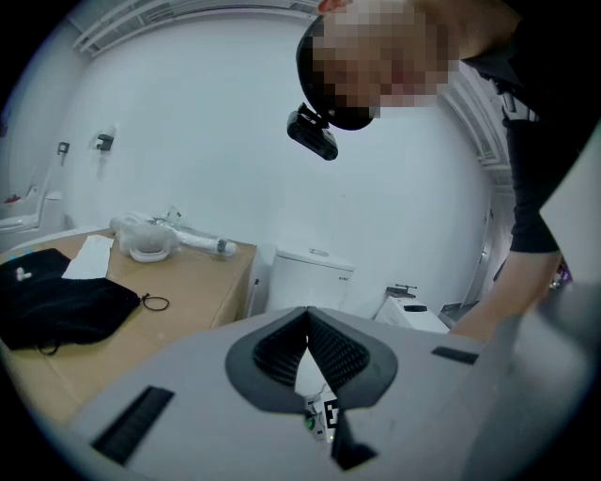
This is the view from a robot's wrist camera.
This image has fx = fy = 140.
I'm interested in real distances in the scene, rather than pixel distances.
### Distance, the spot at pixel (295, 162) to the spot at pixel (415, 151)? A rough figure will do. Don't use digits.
nine hundred forty-four millimetres

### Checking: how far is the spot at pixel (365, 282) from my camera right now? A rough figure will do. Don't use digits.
eight hundred eighty-four millimetres

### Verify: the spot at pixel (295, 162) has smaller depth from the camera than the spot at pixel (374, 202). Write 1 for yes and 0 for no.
1

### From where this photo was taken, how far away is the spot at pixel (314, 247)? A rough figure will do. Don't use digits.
seven hundred seventy-four millimetres

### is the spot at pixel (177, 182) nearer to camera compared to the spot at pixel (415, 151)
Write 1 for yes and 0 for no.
1

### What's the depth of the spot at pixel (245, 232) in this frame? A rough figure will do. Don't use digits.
six hundred ninety-four millimetres

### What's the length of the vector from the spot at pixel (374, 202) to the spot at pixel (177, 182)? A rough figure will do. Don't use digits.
one thousand one hundred thirty millimetres

